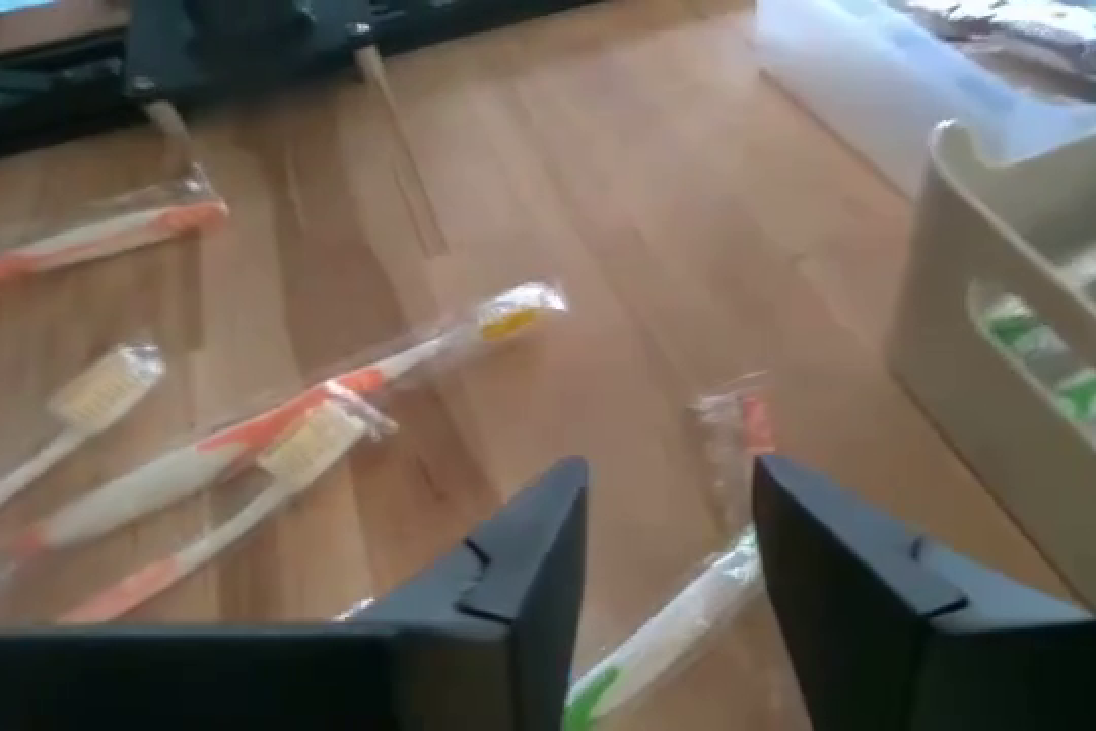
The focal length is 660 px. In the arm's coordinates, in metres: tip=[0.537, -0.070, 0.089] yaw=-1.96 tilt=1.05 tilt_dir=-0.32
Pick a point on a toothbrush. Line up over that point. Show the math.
Toothbrush: pixel (102, 394)
Spot straight below the gripper: (692, 641)
Gap right in the picture ≈ -0.193 m
Gap up in the picture ≈ 0.076 m
Picture right, in the arm's axes = (cos(yaw), sin(yaw)) = (cos(-1.96), sin(-1.96)) = (-0.379, -0.925)
Picture up, in the arm's axes = (-sin(yaw), cos(yaw)) = (0.925, -0.379)
Move = gap right × picture right + gap up × picture up = -0.193 × (-0.379, -0.925) + 0.076 × (0.925, -0.379) = (0.143, 0.150) m
Goal = tip + move = (0.537, -0.070) + (0.143, 0.150) = (0.680, 0.080) m
Length of the move = √(0.143² + 0.150²) = 0.207 m
Lined up to begin with (within 0.02 m)? 0.207 ≥ 0.02, so no
